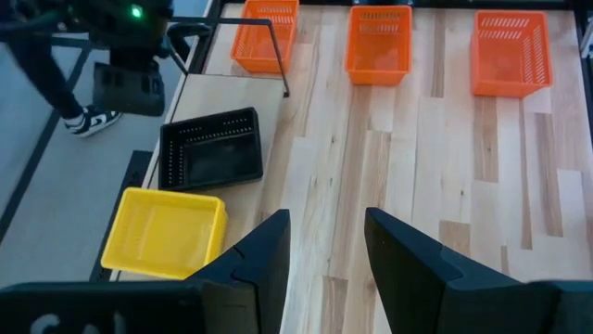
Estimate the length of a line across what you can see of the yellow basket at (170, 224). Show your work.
Real size: about 15.7 cm
Opposite edges: (113, 224), (222, 243)
Size in pixels = sqrt((222 - 113)^2 + (243 - 224)^2) = 111 px
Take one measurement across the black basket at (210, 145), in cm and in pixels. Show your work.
Real size: about 11.6 cm
Opposite edges: (202, 117), (214, 187)
Size in pixels = sqrt((214 - 202)^2 + (187 - 117)^2) = 71 px
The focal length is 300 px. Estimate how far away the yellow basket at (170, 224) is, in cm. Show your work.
Distance from the camera = focal length * real size / size in pixels = 300 * 15.7 / 111 = 42.4 cm
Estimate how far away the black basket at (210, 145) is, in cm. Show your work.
Distance from the camera = focal length * real size / size in pixels = 300 * 11.6 / 71 = 49.0 cm
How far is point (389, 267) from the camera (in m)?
0.083
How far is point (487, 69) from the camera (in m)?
0.558
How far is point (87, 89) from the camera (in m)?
1.780
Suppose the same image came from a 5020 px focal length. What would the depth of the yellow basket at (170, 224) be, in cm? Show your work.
Distance from the camera = focal length * real size / size in pixels = 5020 * 15.7 / 111 = 710.0 cm
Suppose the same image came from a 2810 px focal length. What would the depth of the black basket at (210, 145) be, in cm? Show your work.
Distance from the camera = focal length * real size / size in pixels = 2810 * 11.6 / 71 = 459.1 cm
